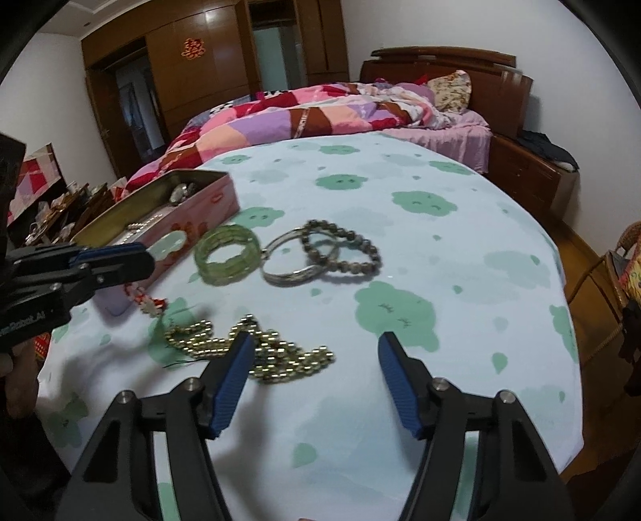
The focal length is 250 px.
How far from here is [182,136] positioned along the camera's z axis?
1.217 meters

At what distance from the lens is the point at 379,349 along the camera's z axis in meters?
0.125

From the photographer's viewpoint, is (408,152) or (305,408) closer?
(305,408)

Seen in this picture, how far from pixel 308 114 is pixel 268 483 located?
115.3 cm

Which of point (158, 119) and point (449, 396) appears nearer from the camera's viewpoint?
point (449, 396)

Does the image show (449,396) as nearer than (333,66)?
Yes

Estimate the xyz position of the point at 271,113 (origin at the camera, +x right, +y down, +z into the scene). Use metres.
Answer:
(-0.183, -0.703, 0.900)

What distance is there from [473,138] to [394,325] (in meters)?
1.471

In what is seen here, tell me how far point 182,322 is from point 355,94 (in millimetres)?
1647

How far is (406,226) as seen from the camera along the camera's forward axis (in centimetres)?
21.5

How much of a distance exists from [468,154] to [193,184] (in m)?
1.428

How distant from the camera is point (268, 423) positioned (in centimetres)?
11.0

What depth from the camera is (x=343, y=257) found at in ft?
0.649

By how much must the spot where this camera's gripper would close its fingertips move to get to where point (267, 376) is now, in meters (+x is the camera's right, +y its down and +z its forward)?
(-0.027, 0.022, 0.000)

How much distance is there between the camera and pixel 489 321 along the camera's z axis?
12.9cm

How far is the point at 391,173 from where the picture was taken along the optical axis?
29.2 cm

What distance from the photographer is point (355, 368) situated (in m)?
0.129

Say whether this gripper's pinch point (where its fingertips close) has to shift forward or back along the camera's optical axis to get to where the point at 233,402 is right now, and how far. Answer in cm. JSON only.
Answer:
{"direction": "back", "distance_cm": 4.5}

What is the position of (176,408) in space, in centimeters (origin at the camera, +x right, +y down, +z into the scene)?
(-4.3, 4.3, 6.1)

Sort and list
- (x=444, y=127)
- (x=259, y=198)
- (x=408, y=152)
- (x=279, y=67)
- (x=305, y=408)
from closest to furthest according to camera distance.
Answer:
(x=305, y=408), (x=259, y=198), (x=408, y=152), (x=444, y=127), (x=279, y=67)

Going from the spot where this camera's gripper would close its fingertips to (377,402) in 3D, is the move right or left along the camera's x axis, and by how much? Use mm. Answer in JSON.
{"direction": "right", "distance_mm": 32}

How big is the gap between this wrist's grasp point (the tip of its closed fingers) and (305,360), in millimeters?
15

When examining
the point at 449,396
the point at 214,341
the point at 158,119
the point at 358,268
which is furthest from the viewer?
the point at 158,119

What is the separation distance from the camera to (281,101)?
1049mm

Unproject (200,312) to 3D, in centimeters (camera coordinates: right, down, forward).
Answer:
(-8.7, 3.0, 17.5)

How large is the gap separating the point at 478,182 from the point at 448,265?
7.09 inches

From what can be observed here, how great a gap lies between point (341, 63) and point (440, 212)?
3740 millimetres
